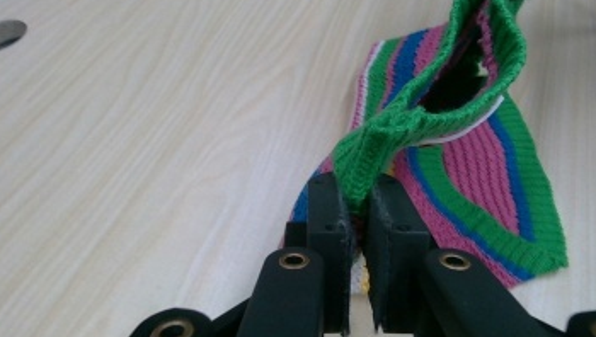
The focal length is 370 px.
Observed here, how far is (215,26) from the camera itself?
1.116ft

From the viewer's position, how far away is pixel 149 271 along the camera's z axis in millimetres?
210

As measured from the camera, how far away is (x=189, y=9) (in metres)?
0.359

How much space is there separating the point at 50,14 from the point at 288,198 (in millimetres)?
323

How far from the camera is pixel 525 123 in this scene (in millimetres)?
246

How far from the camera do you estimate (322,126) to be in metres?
0.260

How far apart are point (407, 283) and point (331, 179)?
0.043 meters

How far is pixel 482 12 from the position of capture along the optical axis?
4.73 inches

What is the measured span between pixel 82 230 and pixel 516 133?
0.279 m

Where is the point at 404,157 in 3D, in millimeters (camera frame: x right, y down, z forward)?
(66, -7, 224)

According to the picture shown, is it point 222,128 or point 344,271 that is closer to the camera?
point 344,271

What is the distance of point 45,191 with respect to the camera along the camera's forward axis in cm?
24.9

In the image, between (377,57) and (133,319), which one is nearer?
(133,319)

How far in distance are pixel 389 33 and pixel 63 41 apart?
29.0 centimetres

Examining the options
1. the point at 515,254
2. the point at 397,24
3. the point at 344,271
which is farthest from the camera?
the point at 397,24

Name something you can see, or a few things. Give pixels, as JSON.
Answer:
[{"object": "green band", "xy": [399, 128]}]

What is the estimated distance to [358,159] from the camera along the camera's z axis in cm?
10.0

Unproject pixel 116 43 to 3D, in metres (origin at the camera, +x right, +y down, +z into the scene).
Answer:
(-0.160, -0.110, 0.338)
